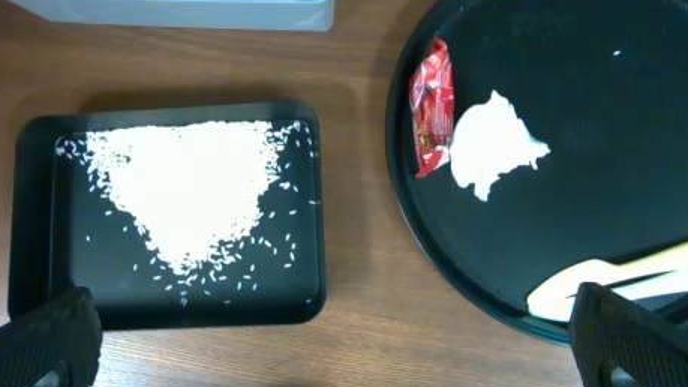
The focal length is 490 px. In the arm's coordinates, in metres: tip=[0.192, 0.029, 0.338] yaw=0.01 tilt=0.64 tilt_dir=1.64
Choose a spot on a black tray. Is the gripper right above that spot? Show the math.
Black tray: at (72, 248)
Going straight down, the gripper lands at: (355, 248)
Gap right in the picture ≈ -0.259 m
Gap up in the picture ≈ -0.002 m
Picture right, in the arm's axes = (cos(yaw), sin(yaw)) = (cos(0.01), sin(0.01)) = (1.000, 0.010)
Picture up, in the arm's axes = (-sin(yaw), cos(yaw)) = (-0.010, 1.000)
Move = gap right × picture right + gap up × picture up = -0.259 × (1.000, 0.010) + (-0.002) × (-0.010, 1.000) = (-0.259, -0.005) m
Target = tip + move = (0.192, 0.029) + (-0.259, -0.005) = (-0.067, 0.024) m
Length of the move = √((-0.259)² + (-0.005)²) = 0.259 m
Lined up (within 0.02 m)? 0.259 ≥ 0.02, so no
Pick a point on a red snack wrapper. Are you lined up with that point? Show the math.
Red snack wrapper: at (432, 83)
Going straight down, the gripper lands at: (355, 248)
Gap right in the picture ≈ 0.066 m
Gap up in the picture ≈ 0.141 m
Picture right, in the arm's axes = (cos(yaw), sin(yaw)) = (cos(0.01), sin(0.01)) = (1.000, 0.010)
Picture up, in the arm's axes = (-sin(yaw), cos(yaw)) = (-0.010, 1.000)
Move = gap right × picture right + gap up × picture up = 0.066 × (1.000, 0.010) + 0.141 × (-0.010, 1.000) = (0.065, 0.142) m
Target = tip + move = (0.192, 0.029) + (0.065, 0.142) = (0.257, 0.171) m
Length of the move = √(0.065² + 0.142²) = 0.156 m
Lined up (within 0.02 m)? 0.156 ≥ 0.02, so no
